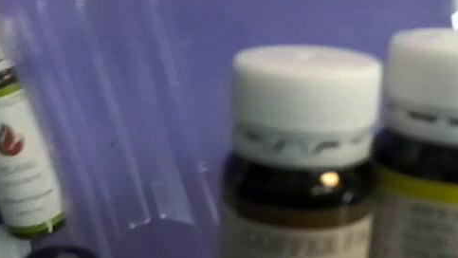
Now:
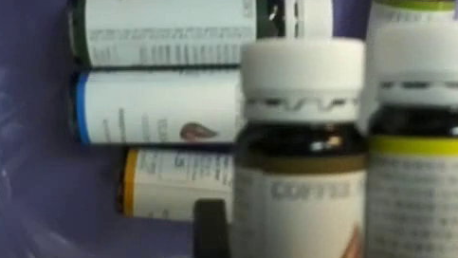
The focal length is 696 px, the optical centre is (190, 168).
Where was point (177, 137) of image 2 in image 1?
out of view
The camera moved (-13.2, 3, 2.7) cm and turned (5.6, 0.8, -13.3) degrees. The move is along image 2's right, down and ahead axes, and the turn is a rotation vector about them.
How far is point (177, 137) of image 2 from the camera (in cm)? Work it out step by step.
Match in image 1: out of view, so can't triangulate
Depth by eye ~ 22.4 cm
